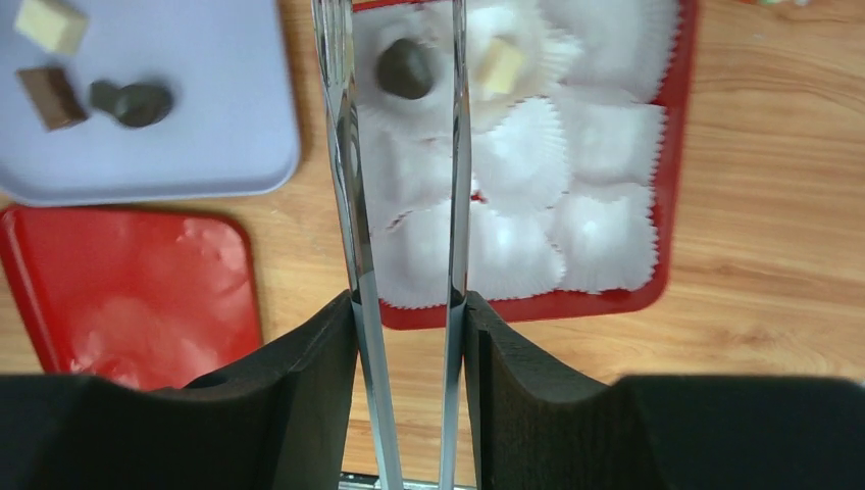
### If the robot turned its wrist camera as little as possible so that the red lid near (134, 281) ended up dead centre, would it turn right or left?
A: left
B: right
A

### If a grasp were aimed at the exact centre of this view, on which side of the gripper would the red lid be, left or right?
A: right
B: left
B

